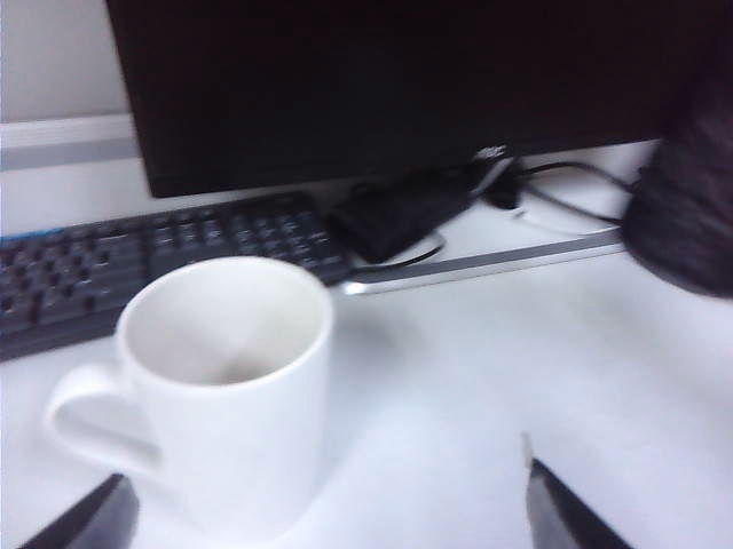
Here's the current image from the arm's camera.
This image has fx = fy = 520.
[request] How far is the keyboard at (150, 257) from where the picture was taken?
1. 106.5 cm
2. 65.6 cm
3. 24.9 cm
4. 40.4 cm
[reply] 4
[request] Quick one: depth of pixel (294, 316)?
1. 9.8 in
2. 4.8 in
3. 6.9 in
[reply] 1
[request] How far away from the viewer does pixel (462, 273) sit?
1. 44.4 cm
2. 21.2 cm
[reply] 1
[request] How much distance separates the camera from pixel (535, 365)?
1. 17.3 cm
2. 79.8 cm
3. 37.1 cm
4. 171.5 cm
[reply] 3
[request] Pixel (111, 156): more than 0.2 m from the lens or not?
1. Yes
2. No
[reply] 1
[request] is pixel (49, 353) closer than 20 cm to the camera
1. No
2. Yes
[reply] 1
